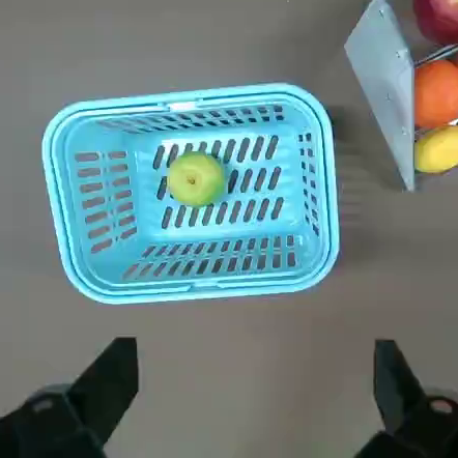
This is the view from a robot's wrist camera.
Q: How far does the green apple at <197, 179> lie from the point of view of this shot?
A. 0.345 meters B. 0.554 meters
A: B. 0.554 meters
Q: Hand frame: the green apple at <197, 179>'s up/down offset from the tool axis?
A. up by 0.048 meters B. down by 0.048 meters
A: A. up by 0.048 meters
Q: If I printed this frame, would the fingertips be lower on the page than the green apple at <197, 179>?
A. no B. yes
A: B. yes
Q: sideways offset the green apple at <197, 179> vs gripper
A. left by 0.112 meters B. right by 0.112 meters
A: A. left by 0.112 meters
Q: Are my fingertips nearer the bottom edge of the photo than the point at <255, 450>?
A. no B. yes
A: A. no
